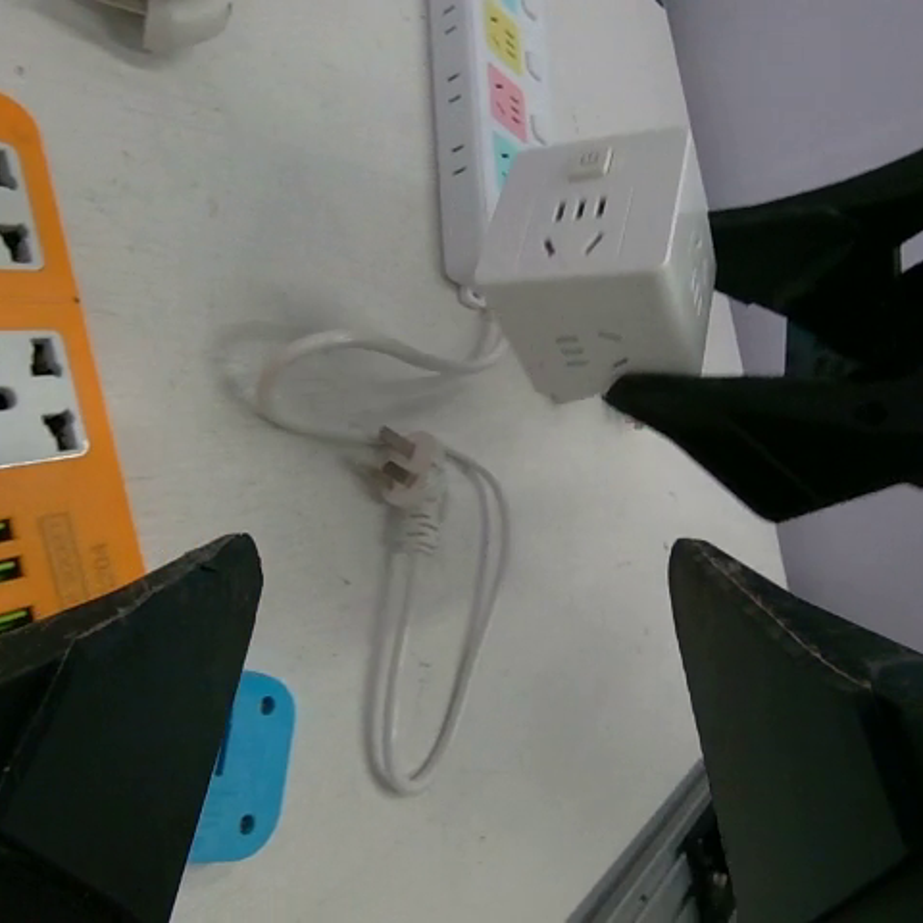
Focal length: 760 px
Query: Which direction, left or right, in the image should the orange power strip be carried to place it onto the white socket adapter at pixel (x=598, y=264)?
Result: right
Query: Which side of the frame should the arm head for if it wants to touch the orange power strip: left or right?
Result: left
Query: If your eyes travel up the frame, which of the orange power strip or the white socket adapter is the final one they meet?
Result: the white socket adapter
